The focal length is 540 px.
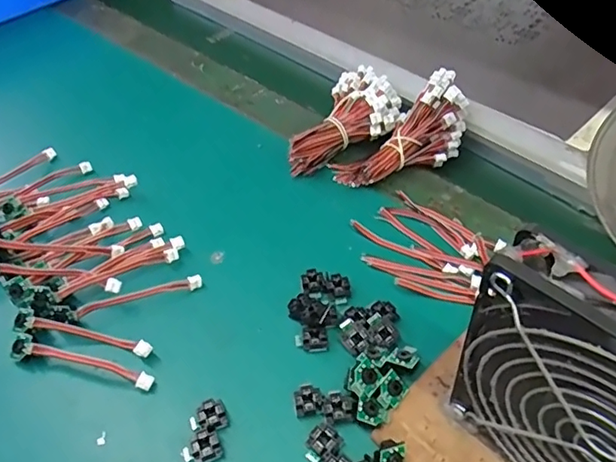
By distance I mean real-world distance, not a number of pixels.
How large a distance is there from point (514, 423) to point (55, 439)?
9.01 inches

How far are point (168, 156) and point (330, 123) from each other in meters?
0.139

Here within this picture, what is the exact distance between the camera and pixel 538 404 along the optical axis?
8.24 inches

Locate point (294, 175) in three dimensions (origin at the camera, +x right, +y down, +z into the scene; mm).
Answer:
(-10, -41, 408)

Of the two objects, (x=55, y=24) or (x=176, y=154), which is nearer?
(x=176, y=154)

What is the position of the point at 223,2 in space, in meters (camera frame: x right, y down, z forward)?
(-0.094, -0.252, 0.601)

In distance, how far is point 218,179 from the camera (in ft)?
1.407

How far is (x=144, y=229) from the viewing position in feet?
1.220

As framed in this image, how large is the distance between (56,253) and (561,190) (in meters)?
0.344

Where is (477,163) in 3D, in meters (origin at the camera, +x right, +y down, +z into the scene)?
(0.126, -0.050, 0.405)

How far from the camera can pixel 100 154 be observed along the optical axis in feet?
1.517

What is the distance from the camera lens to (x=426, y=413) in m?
0.276

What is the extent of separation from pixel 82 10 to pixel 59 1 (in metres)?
0.040

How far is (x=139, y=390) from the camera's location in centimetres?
29.6

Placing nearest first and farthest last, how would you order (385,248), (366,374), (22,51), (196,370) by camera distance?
(366,374) < (196,370) < (385,248) < (22,51)

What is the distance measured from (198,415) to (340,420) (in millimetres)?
73

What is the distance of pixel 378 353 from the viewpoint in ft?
0.966

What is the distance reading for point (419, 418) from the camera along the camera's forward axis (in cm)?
27.4

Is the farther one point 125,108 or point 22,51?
point 22,51

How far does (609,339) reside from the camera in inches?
6.55

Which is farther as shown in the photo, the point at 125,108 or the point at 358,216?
the point at 125,108

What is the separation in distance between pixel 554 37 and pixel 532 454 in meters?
0.419

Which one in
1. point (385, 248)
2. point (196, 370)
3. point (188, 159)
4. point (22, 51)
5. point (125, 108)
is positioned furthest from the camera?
point (22, 51)
